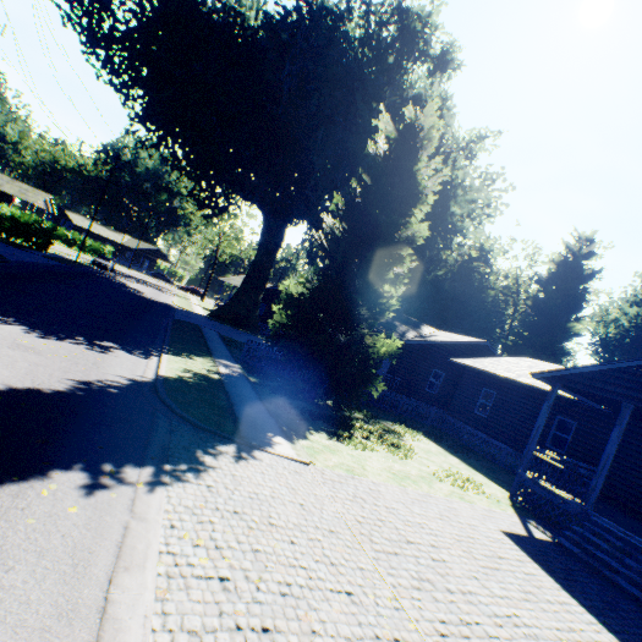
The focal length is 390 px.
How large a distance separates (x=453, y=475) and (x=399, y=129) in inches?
551

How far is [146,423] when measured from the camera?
7.86 metres

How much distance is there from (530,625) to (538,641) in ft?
1.12

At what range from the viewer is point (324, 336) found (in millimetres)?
15314

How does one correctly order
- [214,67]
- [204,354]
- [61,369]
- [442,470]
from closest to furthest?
[61,369], [442,470], [204,354], [214,67]

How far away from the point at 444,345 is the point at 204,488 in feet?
73.9

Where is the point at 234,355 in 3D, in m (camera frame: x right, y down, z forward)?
(-4.71, 1.95, 21.75)

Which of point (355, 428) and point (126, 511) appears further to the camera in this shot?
point (355, 428)

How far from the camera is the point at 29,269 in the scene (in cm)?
2384

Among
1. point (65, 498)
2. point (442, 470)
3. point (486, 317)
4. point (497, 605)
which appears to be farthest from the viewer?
point (486, 317)

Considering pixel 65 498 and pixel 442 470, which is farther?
pixel 442 470

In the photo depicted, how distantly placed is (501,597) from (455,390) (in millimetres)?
21695

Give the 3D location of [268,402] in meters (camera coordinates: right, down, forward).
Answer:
(-1.82, 2.93, 13.78)

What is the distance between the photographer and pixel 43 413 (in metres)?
6.69

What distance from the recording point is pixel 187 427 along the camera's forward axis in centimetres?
849

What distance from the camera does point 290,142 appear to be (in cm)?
3367

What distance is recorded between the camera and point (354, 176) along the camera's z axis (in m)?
34.0

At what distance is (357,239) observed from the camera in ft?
52.3

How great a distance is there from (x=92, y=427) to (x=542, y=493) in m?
13.3

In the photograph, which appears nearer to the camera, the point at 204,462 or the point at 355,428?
the point at 204,462

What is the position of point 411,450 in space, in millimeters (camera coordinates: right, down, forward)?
(3610, 5167, 15060)

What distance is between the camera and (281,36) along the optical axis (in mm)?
29347

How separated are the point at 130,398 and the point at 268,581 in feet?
19.5
